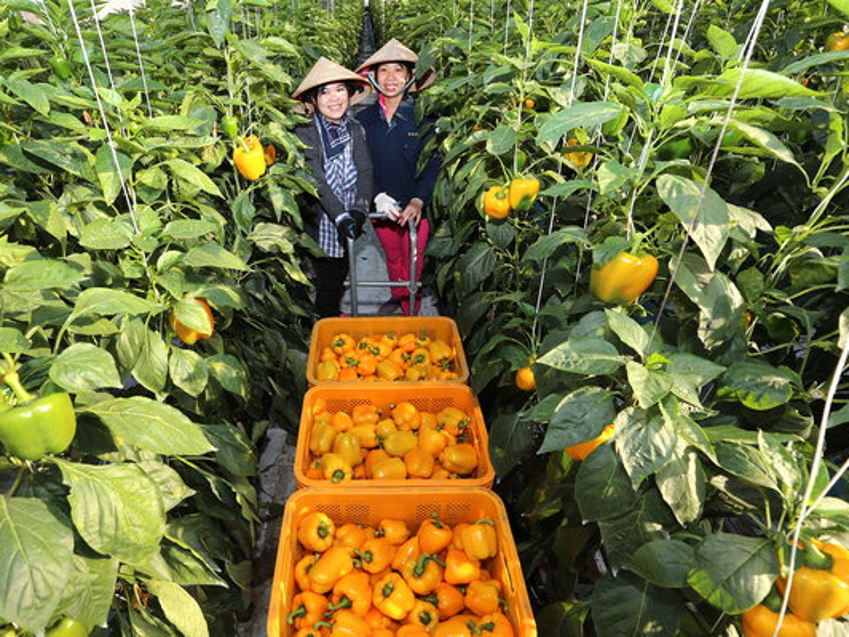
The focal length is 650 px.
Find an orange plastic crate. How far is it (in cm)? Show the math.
Pixel: (383, 401)
Endpoints: (300, 422), (485, 430)
Size in pixels = sqrt((485 - 300)^2 + (430 - 422)^2) = 185 px
Actual size: about 46.0 cm
Distance from the camera = focal length * actual size / size in pixels = 650 * 46.0 / 185 = 161.6 cm
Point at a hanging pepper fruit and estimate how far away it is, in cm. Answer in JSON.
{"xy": [29, 420], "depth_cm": 76.9}
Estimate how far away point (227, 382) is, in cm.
126.6
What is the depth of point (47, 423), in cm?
78.4
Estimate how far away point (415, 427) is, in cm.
156.5
